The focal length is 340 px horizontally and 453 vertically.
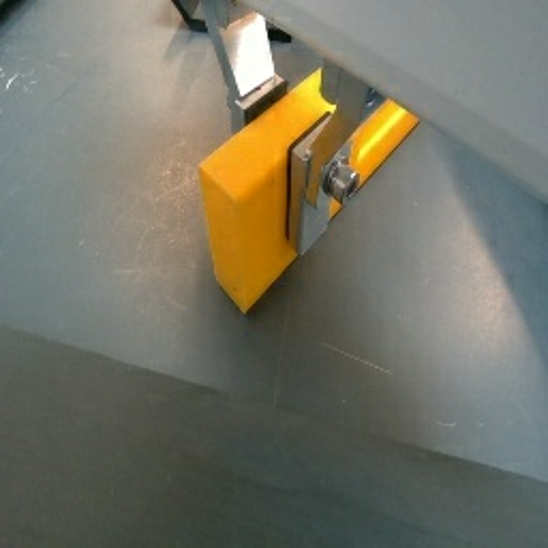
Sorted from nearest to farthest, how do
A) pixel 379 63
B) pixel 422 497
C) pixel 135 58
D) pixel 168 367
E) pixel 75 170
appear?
pixel 379 63, pixel 422 497, pixel 168 367, pixel 75 170, pixel 135 58

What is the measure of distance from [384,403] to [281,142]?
0.279 feet

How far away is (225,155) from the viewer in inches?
4.62

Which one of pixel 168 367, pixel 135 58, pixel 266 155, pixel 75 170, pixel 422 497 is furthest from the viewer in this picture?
pixel 135 58

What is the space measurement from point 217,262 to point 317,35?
8.5cm

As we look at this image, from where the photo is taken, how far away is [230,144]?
12.0cm

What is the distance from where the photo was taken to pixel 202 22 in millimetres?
251

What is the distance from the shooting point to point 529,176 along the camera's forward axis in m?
0.05

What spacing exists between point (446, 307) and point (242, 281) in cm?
9.2

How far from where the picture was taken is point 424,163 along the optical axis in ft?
0.63

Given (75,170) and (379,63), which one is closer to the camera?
(379,63)

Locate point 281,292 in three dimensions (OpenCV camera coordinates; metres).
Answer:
(0.006, 0.006, 0.153)

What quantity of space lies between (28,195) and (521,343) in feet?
0.81

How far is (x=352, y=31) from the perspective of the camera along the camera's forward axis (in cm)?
6.6

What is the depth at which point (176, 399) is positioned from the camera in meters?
0.11

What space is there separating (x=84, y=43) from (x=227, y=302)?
0.21 meters

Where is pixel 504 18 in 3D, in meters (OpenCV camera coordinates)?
(0.035, -0.028, 0.049)

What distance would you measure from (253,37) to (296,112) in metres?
0.03

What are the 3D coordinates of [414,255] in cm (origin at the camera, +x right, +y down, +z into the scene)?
(7.1, -0.7, 16.2)

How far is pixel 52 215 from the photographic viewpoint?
17.4 centimetres

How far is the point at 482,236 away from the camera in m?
0.17

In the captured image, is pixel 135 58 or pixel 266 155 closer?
pixel 266 155

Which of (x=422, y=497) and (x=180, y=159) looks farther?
(x=180, y=159)
